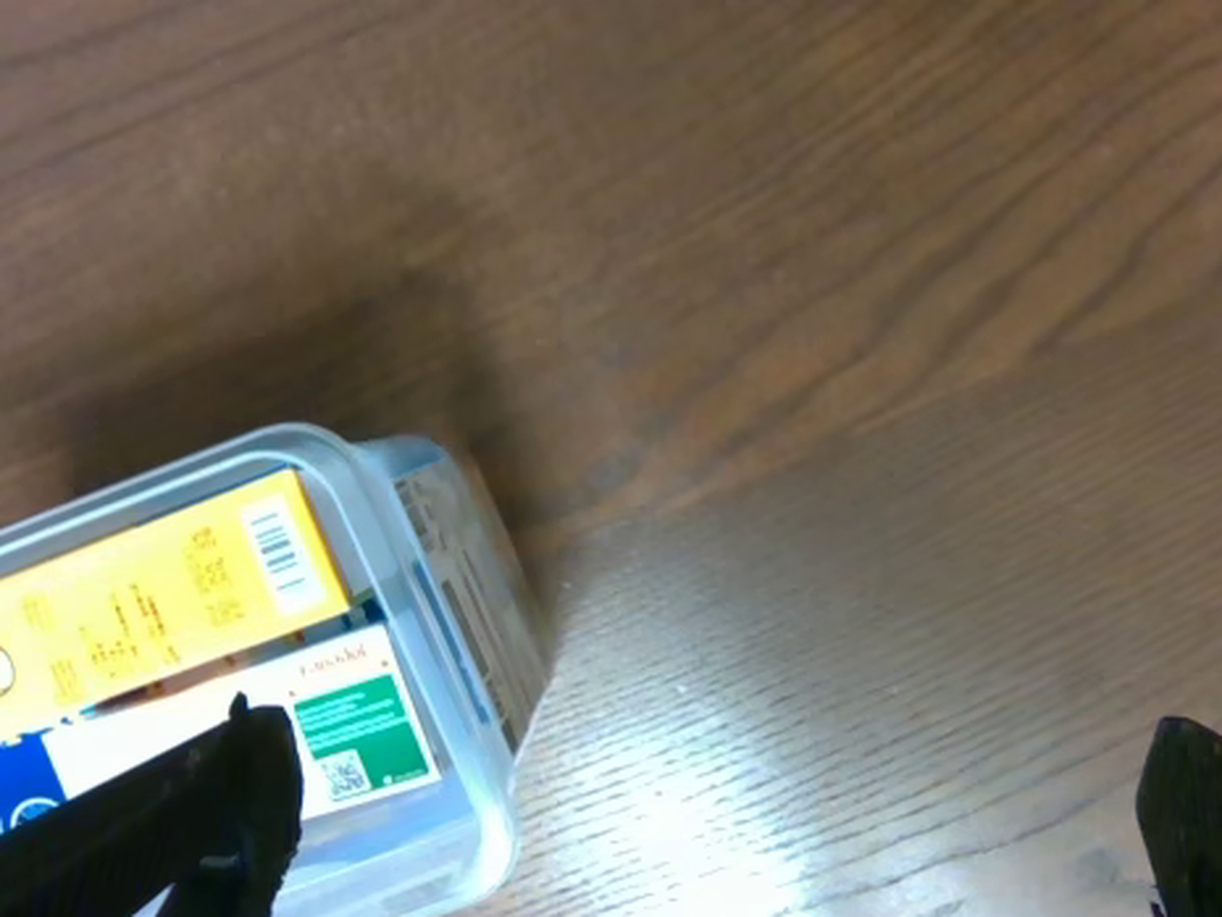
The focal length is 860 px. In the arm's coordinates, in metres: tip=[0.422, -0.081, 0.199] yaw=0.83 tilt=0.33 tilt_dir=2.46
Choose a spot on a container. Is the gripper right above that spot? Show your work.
Container: pixel (406, 855)
Where the gripper would land: (732, 509)
Error right in the image: about -0.098 m
Error up in the image: about -0.099 m
Image right, in the arm's axes = (cos(yaw), sin(yaw)) = (cos(0.83), sin(0.83)) = (0.675, 0.738)
Image up, in the arm's axes = (-sin(yaw), cos(yaw)) = (-0.738, 0.675)
Move = error right * image right + error up * image up = -0.098 * (0.675, 0.738) + (-0.099) * (-0.738, 0.675) = (0.007, -0.139) m
Goal = tip + move = (0.422, -0.081) + (0.007, -0.139) = (0.429, -0.220) m
Distance to move = sqrt(0.007^2 + (-0.139)^2) = 0.139 m
Lined up (within 0.02 m)? 0.139 >= 0.02, so no
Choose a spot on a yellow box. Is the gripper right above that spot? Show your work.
Yellow box: pixel (208, 579)
Where the gripper would land: (732, 509)
Error right in the image: about -0.134 m
Error up in the image: about -0.007 m
Image right, in the arm's axes = (cos(yaw), sin(yaw)) = (cos(0.83), sin(0.83)) = (0.675, 0.738)
Image up, in the arm's axes = (-sin(yaw), cos(yaw)) = (-0.738, 0.675)
Move = error right * image right + error up * image up = -0.134 * (0.675, 0.738) + (-0.007) * (-0.738, 0.675) = (-0.085, -0.104) m
Goal = tip + move = (0.422, -0.081) + (-0.085, -0.104) = (0.337, -0.185) m
Distance to move = sqrt((-0.085)^2 + (-0.104)^2) = 0.134 m
Lined up (within 0.02 m)? 0.134 >= 0.02, so no
